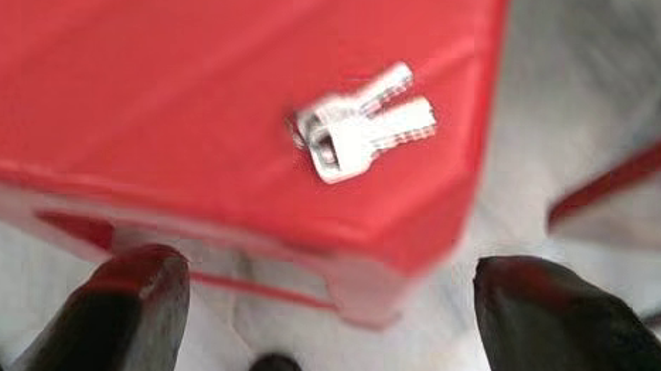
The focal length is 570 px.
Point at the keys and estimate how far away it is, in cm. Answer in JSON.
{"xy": [363, 128], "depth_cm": 23.7}
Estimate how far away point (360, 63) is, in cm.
24.0
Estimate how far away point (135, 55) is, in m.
0.244
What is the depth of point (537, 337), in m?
0.078
